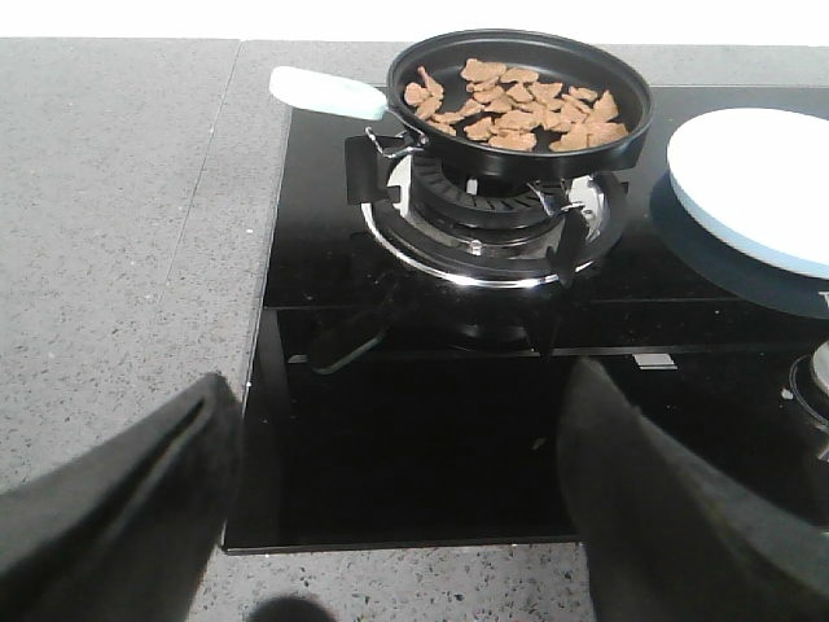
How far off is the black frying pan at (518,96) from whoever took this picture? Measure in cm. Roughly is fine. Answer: The camera is 41 centimeters from the black frying pan at (518,96).
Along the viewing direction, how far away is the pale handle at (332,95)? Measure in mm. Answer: It's roughly 328 millimeters from the lens.
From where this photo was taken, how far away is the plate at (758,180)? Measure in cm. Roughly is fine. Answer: Estimated at 48 centimeters.
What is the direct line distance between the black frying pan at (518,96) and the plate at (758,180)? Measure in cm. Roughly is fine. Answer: About 21 centimeters.
